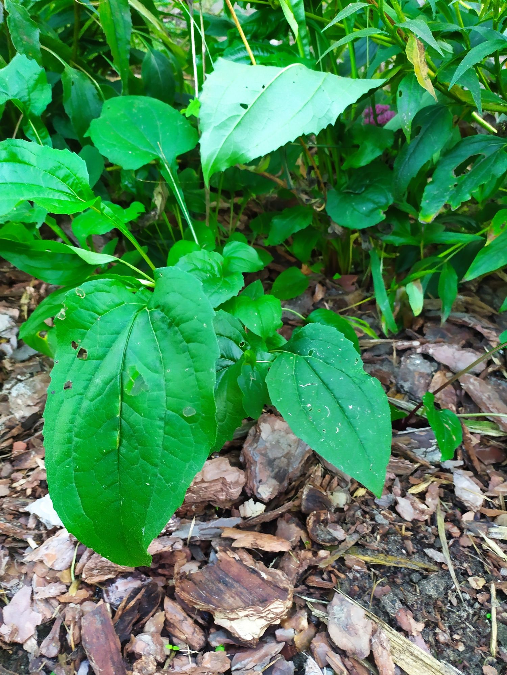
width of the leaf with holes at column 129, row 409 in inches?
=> 3.3
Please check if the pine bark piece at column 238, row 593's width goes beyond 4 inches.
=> no
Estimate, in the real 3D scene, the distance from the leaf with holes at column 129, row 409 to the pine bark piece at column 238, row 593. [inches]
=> 5.8
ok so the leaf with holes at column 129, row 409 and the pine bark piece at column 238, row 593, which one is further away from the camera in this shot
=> pine bark piece
